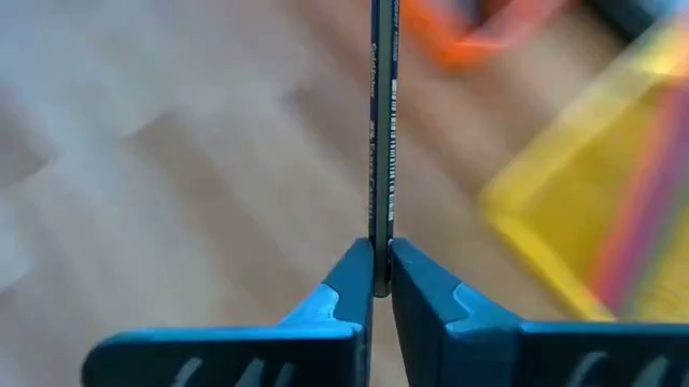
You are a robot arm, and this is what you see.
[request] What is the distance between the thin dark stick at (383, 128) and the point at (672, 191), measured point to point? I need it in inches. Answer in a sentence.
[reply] The distance from the thin dark stick at (383, 128) to the point at (672, 191) is 8 inches.
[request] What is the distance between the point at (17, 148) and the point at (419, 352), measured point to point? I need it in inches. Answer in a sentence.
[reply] The distance from the point at (17, 148) to the point at (419, 352) is 11 inches.
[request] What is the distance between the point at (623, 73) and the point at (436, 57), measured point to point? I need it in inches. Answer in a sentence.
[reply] The distance from the point at (623, 73) to the point at (436, 57) is 5 inches.
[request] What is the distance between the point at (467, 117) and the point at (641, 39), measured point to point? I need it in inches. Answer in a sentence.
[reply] The distance from the point at (467, 117) to the point at (641, 39) is 5 inches.
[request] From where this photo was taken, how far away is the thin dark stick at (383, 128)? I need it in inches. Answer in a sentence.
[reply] The camera's distance to the thin dark stick at (383, 128) comes out to 4 inches.
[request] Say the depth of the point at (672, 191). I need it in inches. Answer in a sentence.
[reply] The depth of the point at (672, 191) is 8 inches.
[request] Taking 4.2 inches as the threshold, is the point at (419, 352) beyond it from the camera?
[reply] no
